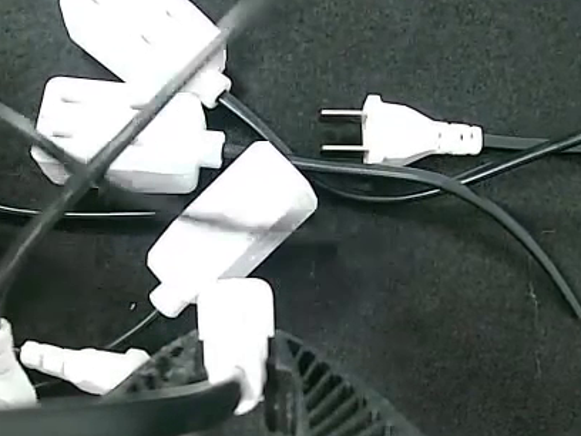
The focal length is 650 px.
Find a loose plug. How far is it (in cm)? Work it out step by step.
Location: (403, 130)
Edges: (400, 165), (404, 105)
Size in the image = √((404 − 400)² + (165 − 105)²) = 60 px
Actual size ≈ 1.9 cm
Depth = focal length × actual size / size in the image = 650 × 1.9 / 60 = 20.6 cm
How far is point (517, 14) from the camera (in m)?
0.23
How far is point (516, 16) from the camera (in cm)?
22.4
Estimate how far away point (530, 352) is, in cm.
19.4
